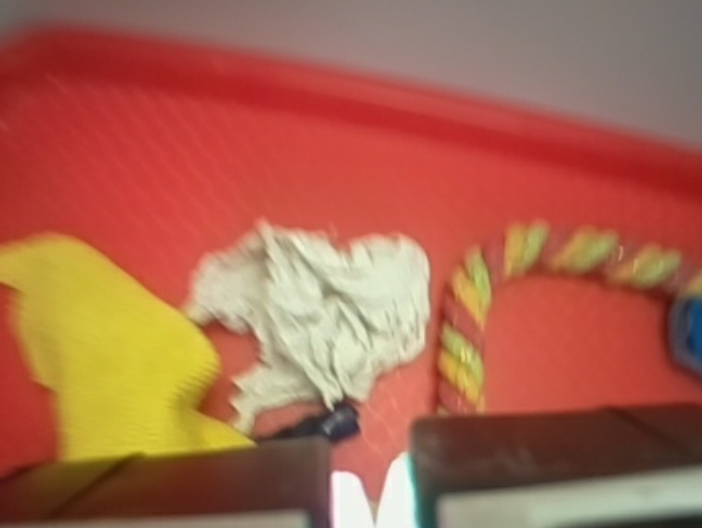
1. Guess how far the point at (312, 134) is from the lens. Roughly is fine.
0.25 meters
2. Guess how far the point at (528, 358) is from the lens. Roughly is fine.
0.22 meters
3. Guess how far the point at (359, 342) is from the lens. Roughly is fine.
0.21 meters
